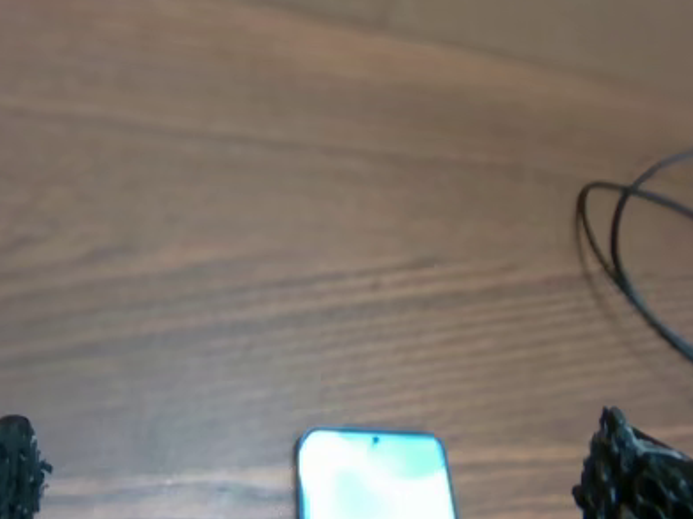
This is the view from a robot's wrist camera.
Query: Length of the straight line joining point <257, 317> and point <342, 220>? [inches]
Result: around 3.8 in
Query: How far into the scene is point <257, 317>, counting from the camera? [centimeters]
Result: around 30.2 cm
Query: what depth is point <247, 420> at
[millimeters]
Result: around 269 mm
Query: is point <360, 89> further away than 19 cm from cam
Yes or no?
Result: yes
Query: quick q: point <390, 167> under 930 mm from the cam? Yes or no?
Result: yes
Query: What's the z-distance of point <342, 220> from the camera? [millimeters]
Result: around 367 mm
